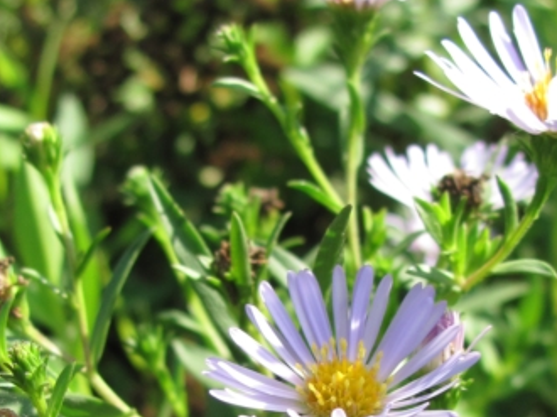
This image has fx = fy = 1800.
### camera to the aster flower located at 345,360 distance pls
21.3 centimeters

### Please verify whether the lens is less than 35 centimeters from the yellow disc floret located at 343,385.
yes

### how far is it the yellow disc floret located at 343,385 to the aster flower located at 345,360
0.4 centimeters

